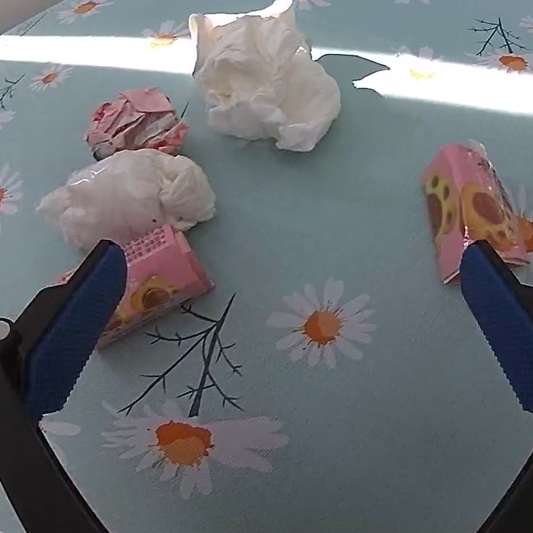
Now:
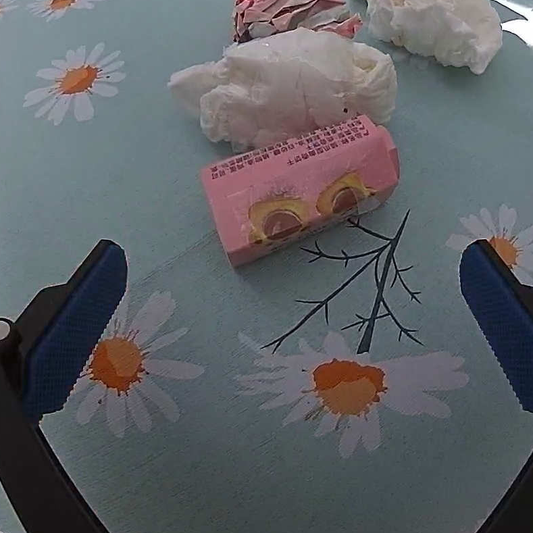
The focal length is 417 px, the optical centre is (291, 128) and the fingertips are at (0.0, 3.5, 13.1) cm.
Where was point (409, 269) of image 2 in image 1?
[232, 347]
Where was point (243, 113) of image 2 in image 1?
[86, 229]
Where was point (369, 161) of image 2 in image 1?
[167, 265]
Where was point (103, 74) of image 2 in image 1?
[8, 194]
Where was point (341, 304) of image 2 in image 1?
[175, 377]
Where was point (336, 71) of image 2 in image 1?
[141, 189]
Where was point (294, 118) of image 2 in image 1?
[120, 230]
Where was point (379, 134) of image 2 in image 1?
[175, 240]
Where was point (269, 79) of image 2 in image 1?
[95, 202]
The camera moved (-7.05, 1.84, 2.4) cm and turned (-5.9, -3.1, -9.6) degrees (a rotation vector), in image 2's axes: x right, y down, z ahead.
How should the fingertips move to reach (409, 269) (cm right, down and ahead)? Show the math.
In image 1: (232, 347)
Lens distortion: too large to triangulate
Estimated depth ≈ 13.7 cm
Right of the camera ≈ 4.2 cm
Down from the camera ≈ 5.0 cm
From the fingertips = (right, down, depth) - fingertips = (4.2, 5.0, 13.7) - (0.0, 3.5, 13.1) = (4.2, 1.5, 0.6) cm
Between the fingers? maybe
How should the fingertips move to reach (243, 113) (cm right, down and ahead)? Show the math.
In image 1: (86, 229)
Lens distortion: too large to triangulate
Estimated depth ≈ 15.2 cm
Right of the camera = (x - centre x) × depth / focal length = (243 - 291) × 15.2 / 417 = -1.7 cm
Down from the camera = (y - centre y) × depth / focal length = (113 - 128) × 15.2 / 417 = -0.5 cm
From the fingertips = (right, down, depth) - fingertips = (-1.7, -0.5, 15.2) - (0.0, 3.5, 13.1) = (-1.7, -4.0, 2.1) cm
Between the fingers? no
